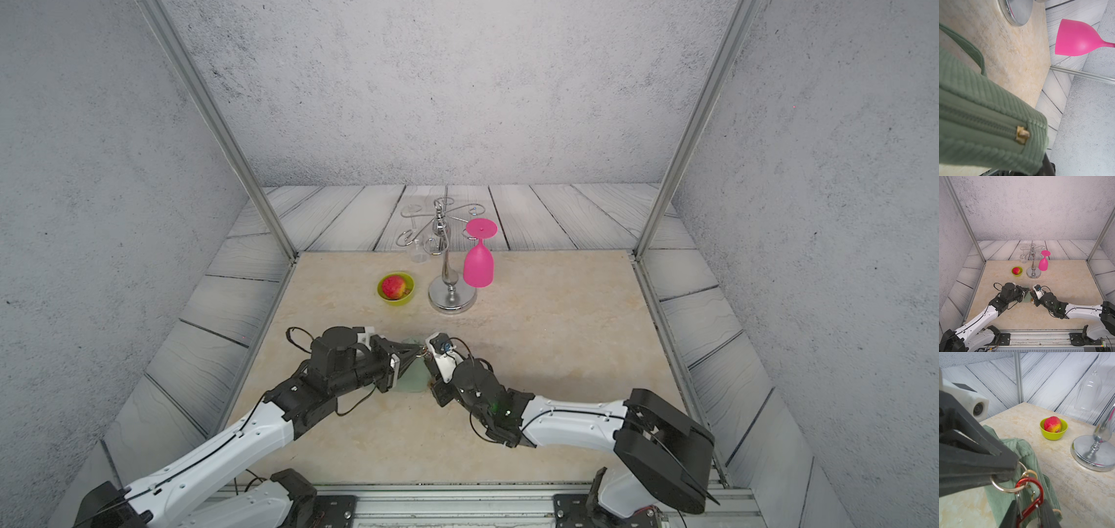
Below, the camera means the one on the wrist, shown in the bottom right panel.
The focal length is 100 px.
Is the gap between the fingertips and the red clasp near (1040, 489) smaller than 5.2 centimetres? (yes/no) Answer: Yes
